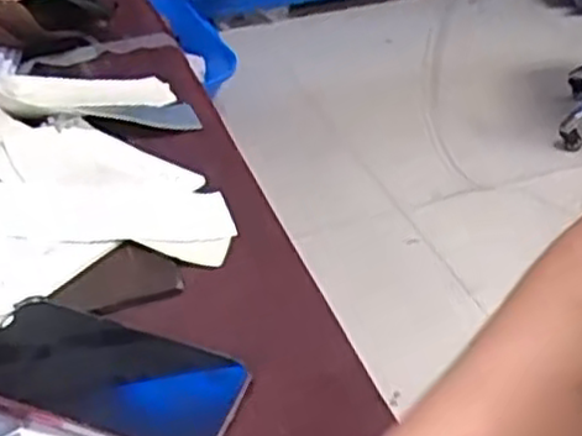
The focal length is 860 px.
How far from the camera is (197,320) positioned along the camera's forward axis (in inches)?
20.64

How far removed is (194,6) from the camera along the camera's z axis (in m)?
2.14

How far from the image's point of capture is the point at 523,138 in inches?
77.91

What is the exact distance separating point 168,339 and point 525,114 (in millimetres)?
1776

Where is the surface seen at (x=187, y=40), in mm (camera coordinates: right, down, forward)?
(-259, -444, 2126)

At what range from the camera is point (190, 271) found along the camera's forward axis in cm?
55.7

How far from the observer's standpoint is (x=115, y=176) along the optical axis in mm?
626

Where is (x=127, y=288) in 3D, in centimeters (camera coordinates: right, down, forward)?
(-10.2, 4.4, 53.9)

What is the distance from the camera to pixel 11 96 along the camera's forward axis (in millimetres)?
671

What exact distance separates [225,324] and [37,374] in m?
0.11

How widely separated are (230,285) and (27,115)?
0.775ft

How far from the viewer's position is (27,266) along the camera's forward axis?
54.7 cm

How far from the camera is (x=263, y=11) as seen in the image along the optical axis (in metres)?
2.40

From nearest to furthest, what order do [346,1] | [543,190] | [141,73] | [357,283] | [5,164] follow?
[5,164], [141,73], [357,283], [543,190], [346,1]

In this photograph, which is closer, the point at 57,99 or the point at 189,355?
the point at 189,355

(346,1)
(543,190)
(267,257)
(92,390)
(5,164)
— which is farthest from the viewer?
(346,1)

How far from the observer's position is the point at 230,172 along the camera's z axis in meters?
0.64

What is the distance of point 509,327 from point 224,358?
0.22 metres

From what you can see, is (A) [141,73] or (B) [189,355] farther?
(A) [141,73]

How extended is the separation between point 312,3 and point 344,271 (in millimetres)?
1083

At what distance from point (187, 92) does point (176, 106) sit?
0.04 metres

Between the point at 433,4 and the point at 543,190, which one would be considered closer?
the point at 543,190

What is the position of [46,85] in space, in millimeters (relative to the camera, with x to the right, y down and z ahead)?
(-202, -109, 706)
